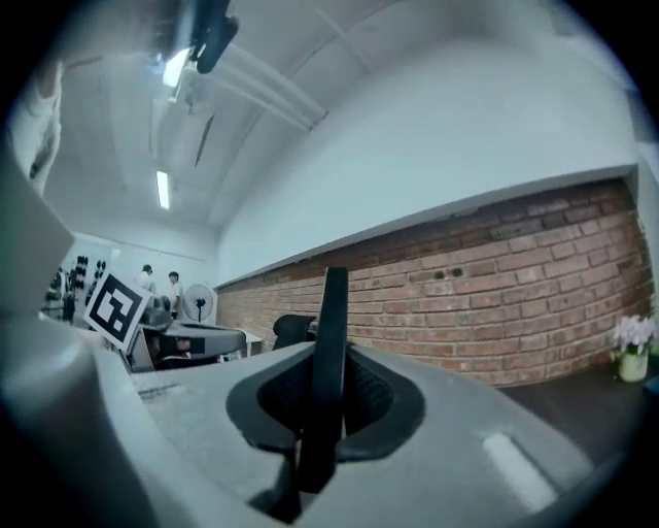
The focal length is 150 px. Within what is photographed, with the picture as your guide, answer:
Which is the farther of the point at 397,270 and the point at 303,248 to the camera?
the point at 303,248

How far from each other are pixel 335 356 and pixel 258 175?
9.482ft

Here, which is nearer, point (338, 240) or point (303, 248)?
point (338, 240)

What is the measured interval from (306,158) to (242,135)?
1.290 m

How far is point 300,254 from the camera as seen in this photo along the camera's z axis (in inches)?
40.42

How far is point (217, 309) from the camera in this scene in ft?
10.506

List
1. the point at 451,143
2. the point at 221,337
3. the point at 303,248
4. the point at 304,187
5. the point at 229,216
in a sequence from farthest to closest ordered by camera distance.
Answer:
the point at 229,216, the point at 304,187, the point at 303,248, the point at 451,143, the point at 221,337

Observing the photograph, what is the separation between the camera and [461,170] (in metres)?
0.435

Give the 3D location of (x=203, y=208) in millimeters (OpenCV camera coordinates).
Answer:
(-2990, -1311, 2950)

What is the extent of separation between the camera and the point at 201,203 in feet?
9.107

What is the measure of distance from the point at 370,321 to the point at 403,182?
66.7 cm

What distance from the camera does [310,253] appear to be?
39.29 inches

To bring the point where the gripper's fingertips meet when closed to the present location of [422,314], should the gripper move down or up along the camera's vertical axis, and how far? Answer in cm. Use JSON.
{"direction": "down", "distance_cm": 15.3}

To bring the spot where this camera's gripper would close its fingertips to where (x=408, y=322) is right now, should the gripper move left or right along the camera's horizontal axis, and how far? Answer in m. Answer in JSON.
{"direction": "right", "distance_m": 0.344}

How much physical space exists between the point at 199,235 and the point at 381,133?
14.839 ft

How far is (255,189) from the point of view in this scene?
2.145 meters

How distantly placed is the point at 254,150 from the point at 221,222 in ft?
8.381

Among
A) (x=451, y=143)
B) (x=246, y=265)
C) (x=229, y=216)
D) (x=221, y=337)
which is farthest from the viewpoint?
(x=229, y=216)

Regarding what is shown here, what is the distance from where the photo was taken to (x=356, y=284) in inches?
32.82

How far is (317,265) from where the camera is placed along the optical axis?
42.16 inches

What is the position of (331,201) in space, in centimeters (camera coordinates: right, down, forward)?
(0.2, -37.7, 89.4)

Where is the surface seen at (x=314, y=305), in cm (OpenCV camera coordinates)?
(-10.7, 27.4, 101.6)

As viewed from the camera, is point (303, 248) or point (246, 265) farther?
point (246, 265)

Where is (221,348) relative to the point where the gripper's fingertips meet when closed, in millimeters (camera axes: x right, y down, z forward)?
(-126, 49, 49)

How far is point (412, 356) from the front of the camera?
564 mm

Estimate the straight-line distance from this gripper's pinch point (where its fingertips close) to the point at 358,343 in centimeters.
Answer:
74.7

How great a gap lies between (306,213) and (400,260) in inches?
27.11
